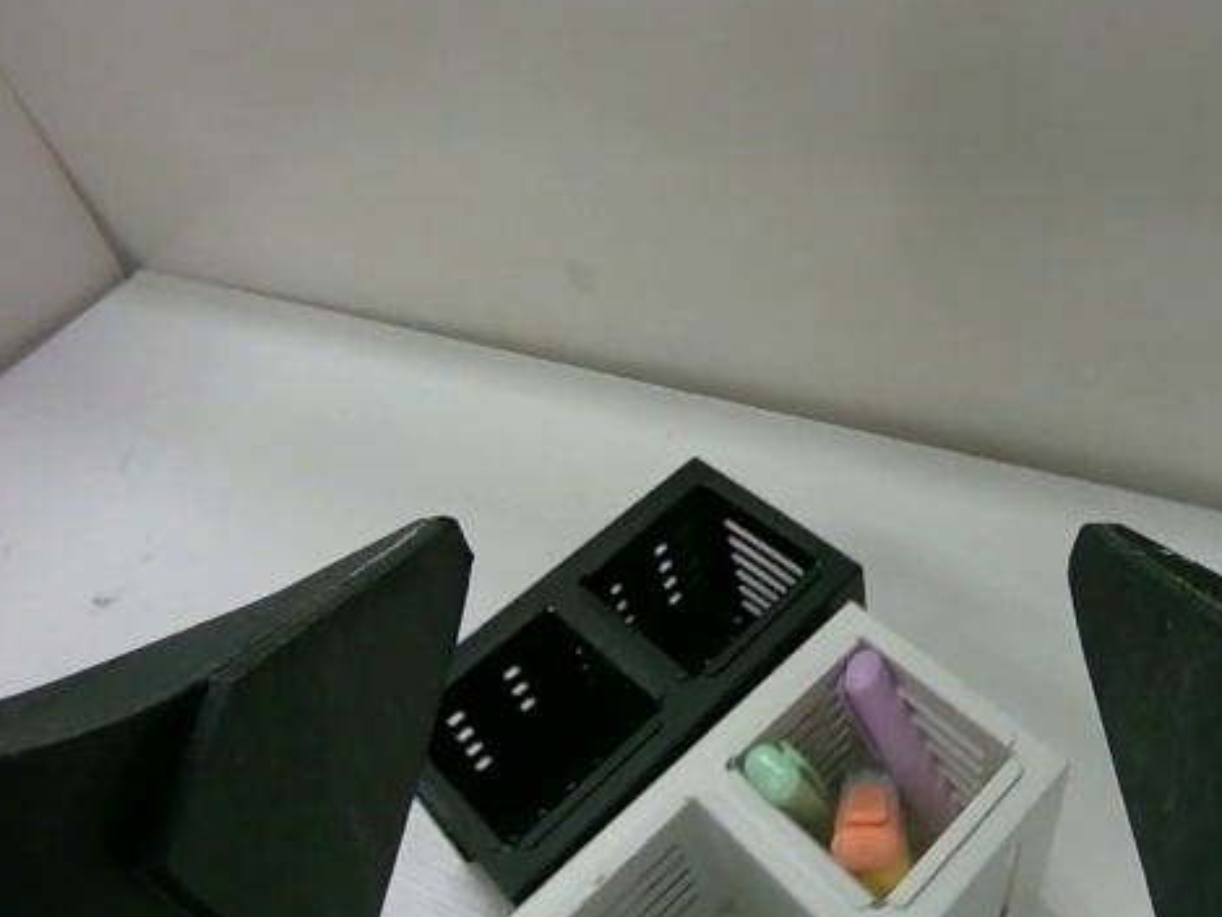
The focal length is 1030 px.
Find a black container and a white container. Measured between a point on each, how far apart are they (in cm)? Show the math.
Black container: at (642, 689), depth ≈ 40.3 cm
White container: at (699, 913), depth ≈ 41.8 cm
Offset across the image ≈ 9.9 cm
Depth offset = 41.8 - 40.3 = 1.5 cm
Straight-line distance = sqrt(offset across the image^2 + depth offset^2) = sqrt(9.9^2 + 1.5^2) = 10.0 cm
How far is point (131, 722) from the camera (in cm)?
7.5
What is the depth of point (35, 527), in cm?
69.2
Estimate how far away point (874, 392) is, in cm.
65.3
